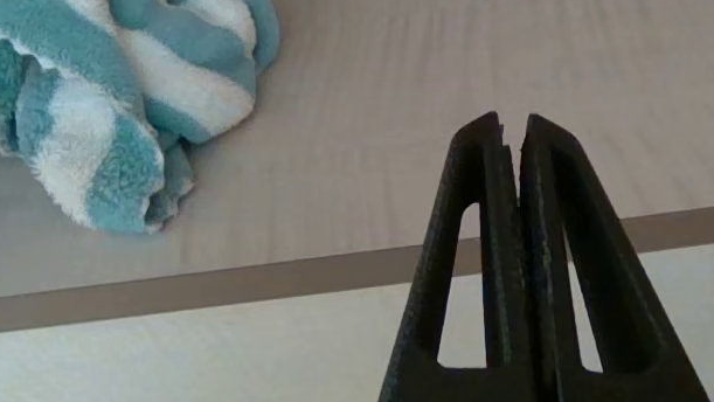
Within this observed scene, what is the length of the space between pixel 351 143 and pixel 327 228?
0.059 m

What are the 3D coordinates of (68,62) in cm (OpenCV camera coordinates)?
(-12.0, -5.9, 33.3)

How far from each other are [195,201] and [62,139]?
62mm

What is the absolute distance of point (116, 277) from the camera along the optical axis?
32.1 cm

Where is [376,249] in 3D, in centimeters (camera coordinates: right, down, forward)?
(0.9, 1.9, 29.9)

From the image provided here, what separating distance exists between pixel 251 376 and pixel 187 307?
46mm

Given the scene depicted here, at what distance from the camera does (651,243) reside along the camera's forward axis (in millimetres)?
283

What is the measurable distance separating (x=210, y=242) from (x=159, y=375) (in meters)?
0.064

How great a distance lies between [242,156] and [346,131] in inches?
1.99

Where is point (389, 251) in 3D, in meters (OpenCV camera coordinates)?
(0.014, 0.020, 0.298)

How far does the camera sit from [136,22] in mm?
365

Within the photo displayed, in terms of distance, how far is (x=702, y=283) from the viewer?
29.3cm

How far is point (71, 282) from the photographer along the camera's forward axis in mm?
324

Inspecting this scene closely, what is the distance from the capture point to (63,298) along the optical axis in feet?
1.058

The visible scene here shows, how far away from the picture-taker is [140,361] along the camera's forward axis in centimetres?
33.4

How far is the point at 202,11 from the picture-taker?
1.277 feet

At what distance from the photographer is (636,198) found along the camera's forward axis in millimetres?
292
